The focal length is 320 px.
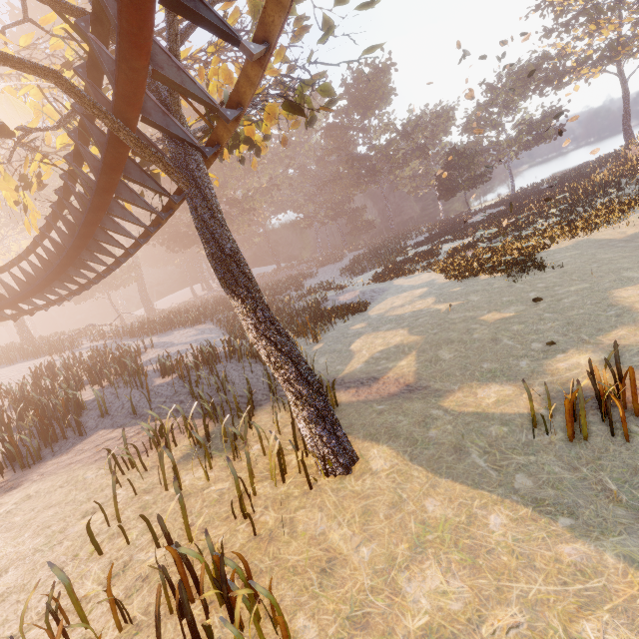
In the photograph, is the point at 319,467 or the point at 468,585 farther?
the point at 319,467

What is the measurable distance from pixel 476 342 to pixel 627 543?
21.9 feet

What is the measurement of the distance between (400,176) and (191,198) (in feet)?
202

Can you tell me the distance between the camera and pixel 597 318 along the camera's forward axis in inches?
355

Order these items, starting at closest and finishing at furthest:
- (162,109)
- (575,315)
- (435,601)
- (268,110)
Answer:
1. (435,601)
2. (162,109)
3. (268,110)
4. (575,315)

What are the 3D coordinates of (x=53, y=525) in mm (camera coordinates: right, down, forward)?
(-5127, 3973, 6156)

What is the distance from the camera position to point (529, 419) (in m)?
6.46

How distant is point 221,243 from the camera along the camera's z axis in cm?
538

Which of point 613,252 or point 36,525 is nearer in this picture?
point 36,525

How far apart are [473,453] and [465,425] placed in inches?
35.4

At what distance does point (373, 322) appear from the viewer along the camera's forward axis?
15.8 meters

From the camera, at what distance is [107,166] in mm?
5648

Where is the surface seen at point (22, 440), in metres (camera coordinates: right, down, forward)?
(-9.08, 3.71, 9.77)

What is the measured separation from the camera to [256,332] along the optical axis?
19.1ft

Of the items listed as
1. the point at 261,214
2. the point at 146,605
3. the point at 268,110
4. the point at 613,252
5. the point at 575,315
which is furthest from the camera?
the point at 261,214

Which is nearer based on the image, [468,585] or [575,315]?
[468,585]

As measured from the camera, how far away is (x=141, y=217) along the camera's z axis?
4228cm

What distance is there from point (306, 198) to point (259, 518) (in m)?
69.4

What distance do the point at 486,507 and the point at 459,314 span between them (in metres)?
9.04

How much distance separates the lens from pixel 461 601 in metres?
3.71

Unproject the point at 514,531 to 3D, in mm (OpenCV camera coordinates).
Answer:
(2678, 2910, 4383)

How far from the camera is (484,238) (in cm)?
2398

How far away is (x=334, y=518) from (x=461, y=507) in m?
1.99
